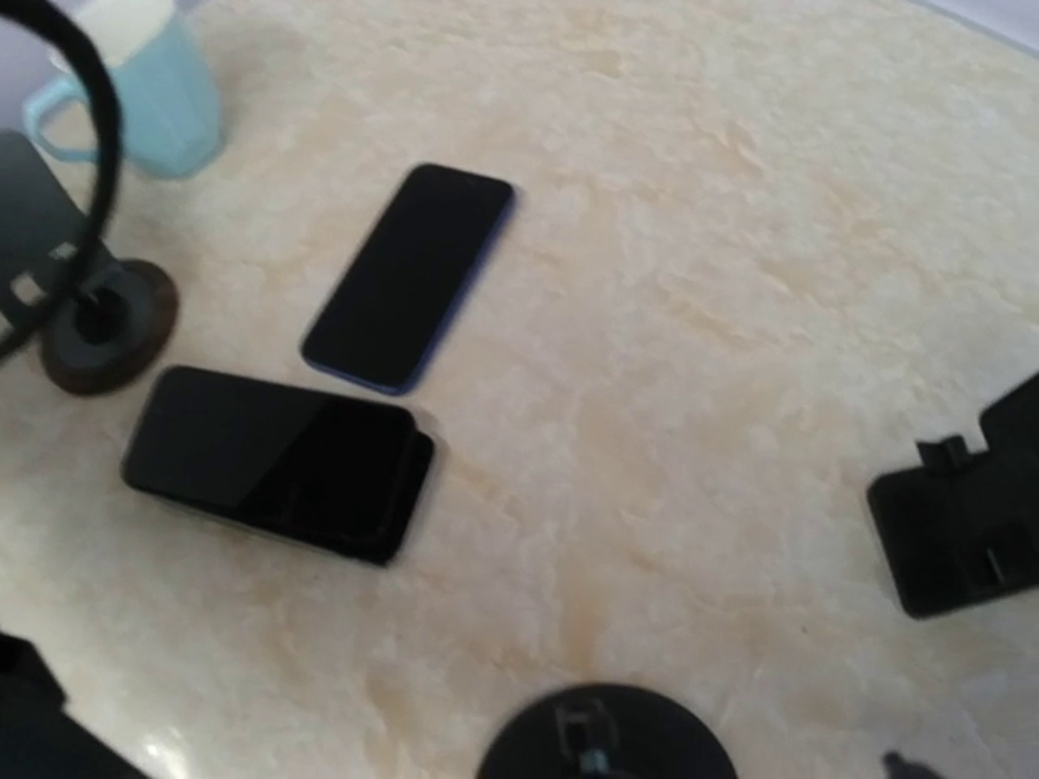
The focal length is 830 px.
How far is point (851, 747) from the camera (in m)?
0.322
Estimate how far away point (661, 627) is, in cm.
35.7
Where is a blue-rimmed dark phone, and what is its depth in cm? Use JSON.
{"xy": [409, 276], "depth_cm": 45.2}
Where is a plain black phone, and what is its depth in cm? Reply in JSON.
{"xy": [278, 463], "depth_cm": 40.1}
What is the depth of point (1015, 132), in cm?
46.7
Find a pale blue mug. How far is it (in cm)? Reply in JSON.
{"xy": [138, 90], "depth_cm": 44.5}
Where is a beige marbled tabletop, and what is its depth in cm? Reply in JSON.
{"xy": [731, 325], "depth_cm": 42.5}
